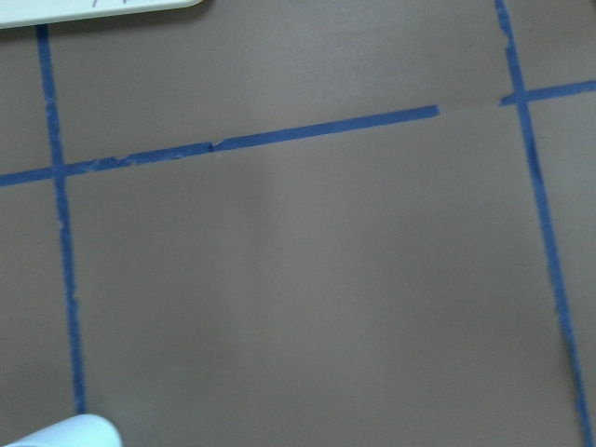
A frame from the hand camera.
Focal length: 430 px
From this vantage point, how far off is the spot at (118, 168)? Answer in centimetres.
Its depth is about 35.8 centimetres.

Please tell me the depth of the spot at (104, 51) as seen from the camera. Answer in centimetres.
Approximately 36.7 centimetres.

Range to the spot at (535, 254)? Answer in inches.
Roughly 14.1 inches.

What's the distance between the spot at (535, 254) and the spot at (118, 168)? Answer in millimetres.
Straight line: 354 millimetres.

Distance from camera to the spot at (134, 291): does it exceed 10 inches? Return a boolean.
true

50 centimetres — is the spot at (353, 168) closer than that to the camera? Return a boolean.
true

